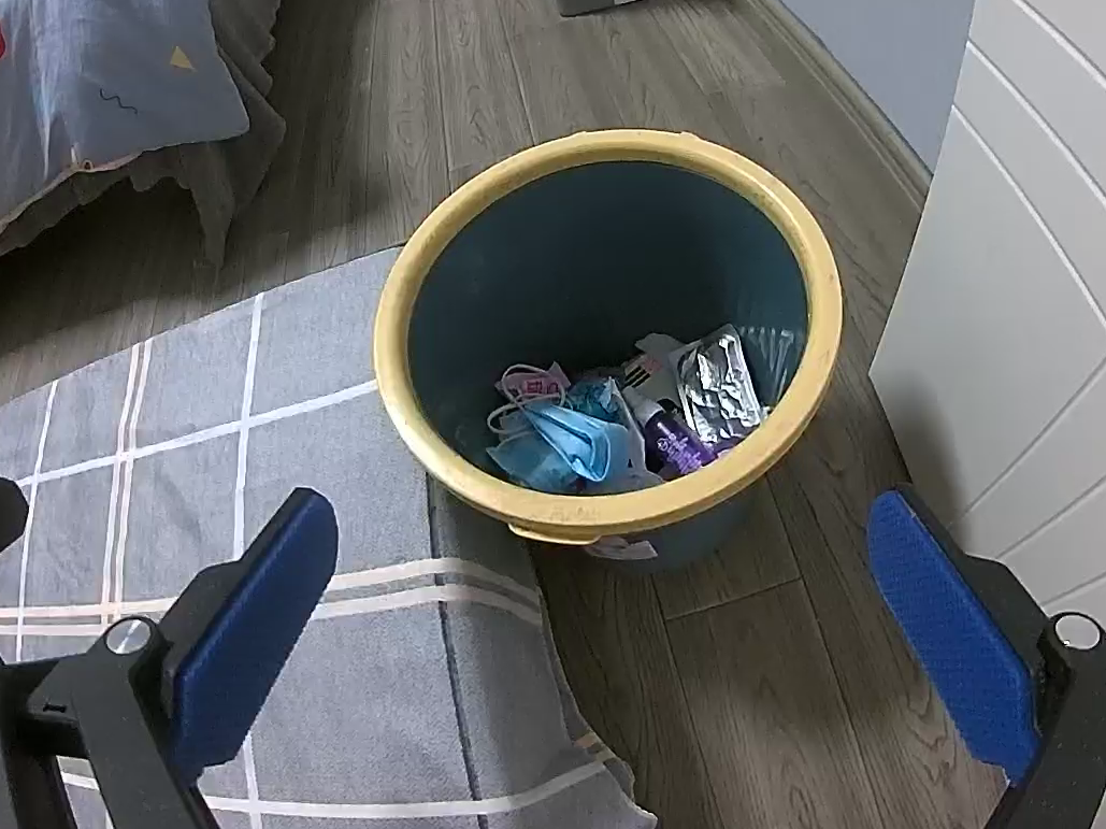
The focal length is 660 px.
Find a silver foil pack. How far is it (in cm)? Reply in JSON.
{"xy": [720, 405], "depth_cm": 49.8}
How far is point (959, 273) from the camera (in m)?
0.37
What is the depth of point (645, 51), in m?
0.93
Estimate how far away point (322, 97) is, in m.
1.02
